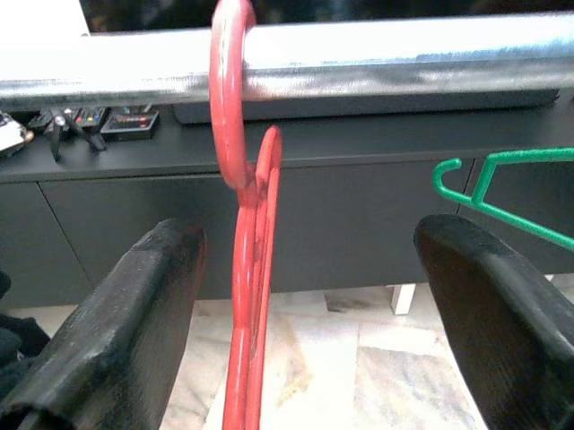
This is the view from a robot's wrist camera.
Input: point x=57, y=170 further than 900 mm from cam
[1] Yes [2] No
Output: 2
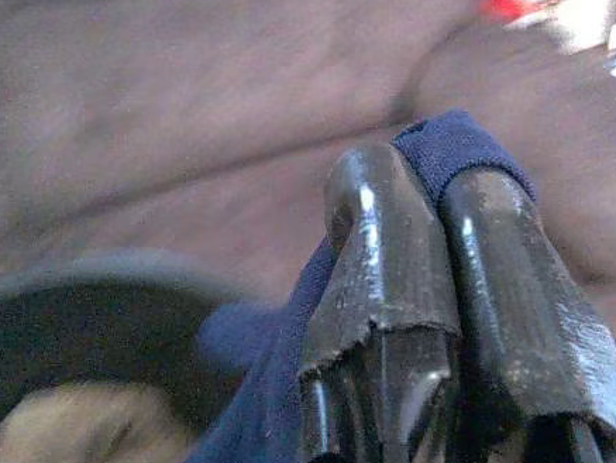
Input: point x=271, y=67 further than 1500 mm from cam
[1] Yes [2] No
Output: 2
